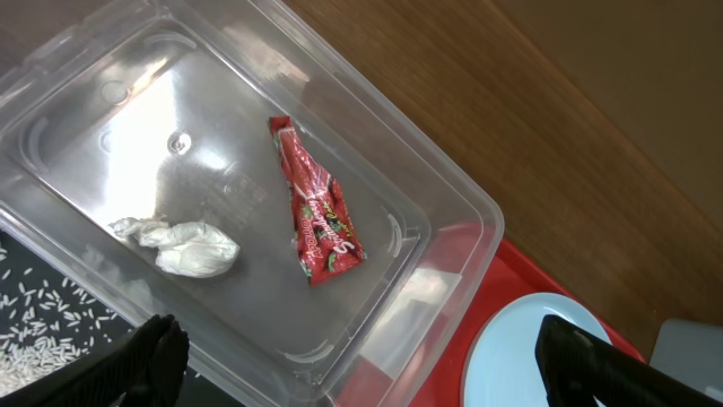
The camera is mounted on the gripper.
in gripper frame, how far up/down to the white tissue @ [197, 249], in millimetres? 63 mm down.
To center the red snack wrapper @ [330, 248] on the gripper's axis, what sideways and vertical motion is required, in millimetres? 26 mm to the left, 90 mm down.
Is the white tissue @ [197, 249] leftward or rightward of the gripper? Left.
